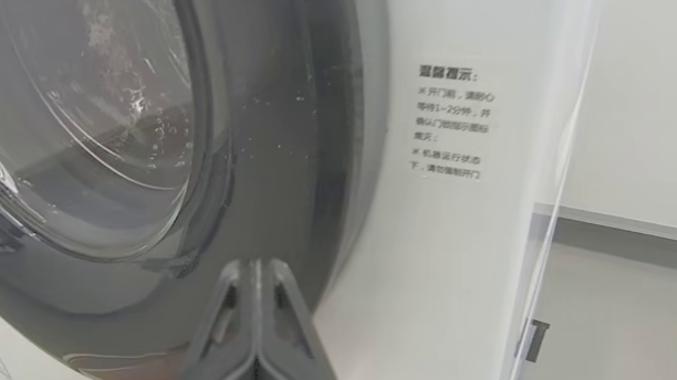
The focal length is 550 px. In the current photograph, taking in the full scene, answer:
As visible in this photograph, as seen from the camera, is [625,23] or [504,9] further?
[625,23]

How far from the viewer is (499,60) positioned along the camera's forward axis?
0.227m

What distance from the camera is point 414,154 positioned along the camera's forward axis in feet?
0.823

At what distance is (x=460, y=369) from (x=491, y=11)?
0.179 m

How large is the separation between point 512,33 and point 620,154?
74.1cm

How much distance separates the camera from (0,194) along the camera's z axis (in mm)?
364

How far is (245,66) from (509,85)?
10.2 cm

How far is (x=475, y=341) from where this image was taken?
28.7cm

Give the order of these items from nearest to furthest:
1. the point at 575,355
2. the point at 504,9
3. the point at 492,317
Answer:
the point at 504,9 → the point at 492,317 → the point at 575,355

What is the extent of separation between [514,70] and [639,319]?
0.677 metres

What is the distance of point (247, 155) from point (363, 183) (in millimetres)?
53

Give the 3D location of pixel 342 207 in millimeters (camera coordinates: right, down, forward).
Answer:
(1, 8, 245)

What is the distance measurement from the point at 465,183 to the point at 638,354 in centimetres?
60.1

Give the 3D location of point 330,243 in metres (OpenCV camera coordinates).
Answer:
(-0.005, 0.025, 0.253)

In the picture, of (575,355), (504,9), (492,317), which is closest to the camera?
(504,9)

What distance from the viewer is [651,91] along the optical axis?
83.6cm

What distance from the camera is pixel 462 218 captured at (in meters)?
0.258

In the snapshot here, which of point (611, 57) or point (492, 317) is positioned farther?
point (611, 57)

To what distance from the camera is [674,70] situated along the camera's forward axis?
32.12 inches

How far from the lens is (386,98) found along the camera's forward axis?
0.243 m

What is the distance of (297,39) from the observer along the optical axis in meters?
0.212

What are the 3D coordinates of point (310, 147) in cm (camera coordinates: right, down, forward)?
(-1.3, -1.7, 22.9)
